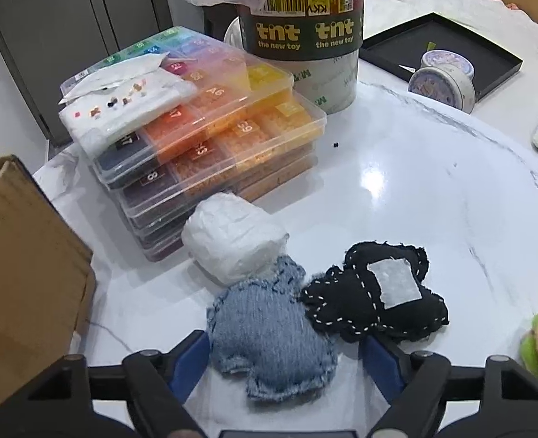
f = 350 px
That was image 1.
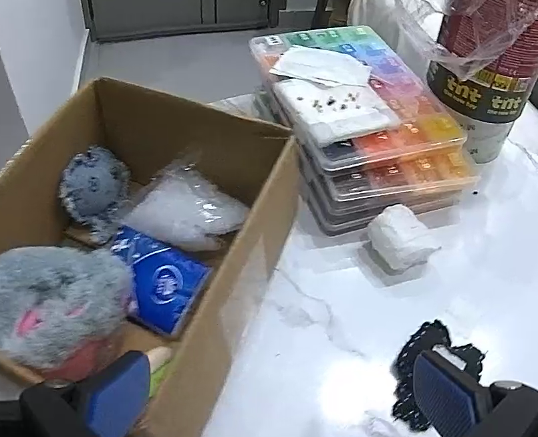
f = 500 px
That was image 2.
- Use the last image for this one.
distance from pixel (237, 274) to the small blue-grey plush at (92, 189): 5.8 inches
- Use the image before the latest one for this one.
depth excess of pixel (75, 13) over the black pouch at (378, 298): 40.9 inches
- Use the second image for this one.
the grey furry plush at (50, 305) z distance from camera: 9.7 inches
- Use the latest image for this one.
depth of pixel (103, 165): 14.0 inches
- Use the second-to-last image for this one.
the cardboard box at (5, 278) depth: 4.3 inches
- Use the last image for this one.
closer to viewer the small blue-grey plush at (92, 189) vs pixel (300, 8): The small blue-grey plush at (92, 189)
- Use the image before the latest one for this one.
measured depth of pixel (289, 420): 5.4 inches
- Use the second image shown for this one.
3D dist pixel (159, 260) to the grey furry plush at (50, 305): 3.5 inches
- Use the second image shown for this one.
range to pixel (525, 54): 13.7 inches
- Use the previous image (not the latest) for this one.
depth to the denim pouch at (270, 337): 5.7 inches
